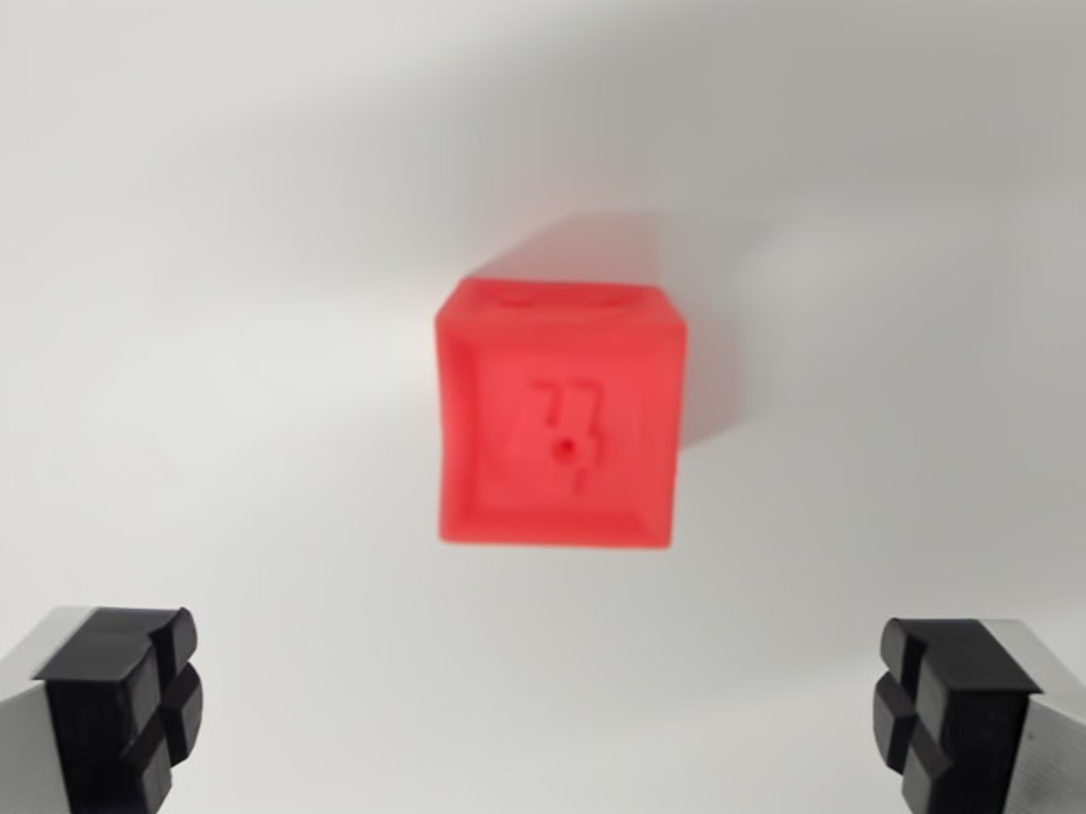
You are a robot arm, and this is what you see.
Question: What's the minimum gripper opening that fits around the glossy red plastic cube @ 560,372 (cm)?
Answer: 5.2 centimeters.

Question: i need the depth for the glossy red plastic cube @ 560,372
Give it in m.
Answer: 0.188 meters.

